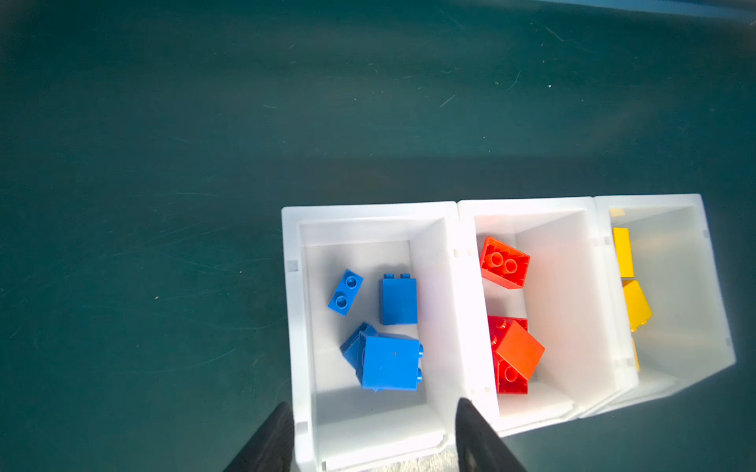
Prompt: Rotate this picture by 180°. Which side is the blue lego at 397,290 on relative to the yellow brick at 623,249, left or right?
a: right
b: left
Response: a

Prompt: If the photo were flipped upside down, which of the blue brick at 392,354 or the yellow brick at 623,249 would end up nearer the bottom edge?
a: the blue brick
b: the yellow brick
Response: b

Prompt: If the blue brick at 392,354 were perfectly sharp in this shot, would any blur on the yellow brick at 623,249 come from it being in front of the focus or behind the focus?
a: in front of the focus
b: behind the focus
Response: b

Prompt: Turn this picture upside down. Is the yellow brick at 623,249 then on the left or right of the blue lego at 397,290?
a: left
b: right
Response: a

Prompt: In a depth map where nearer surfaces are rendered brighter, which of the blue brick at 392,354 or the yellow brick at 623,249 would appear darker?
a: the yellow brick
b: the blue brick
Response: a

